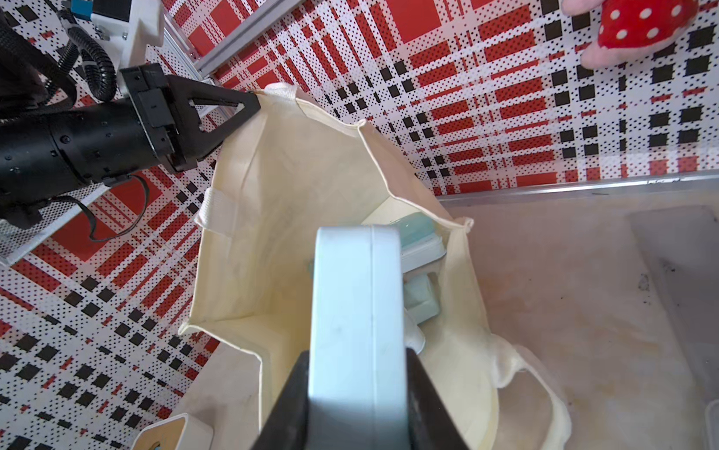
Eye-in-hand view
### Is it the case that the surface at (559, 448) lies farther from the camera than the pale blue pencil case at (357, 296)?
Yes

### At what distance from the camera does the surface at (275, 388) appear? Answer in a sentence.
The camera sees the surface at (275, 388) at a depth of 9.4 inches.

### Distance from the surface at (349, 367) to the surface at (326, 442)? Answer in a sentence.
A string stretched from the surface at (326, 442) to the surface at (349, 367) would measure 0.7 inches.

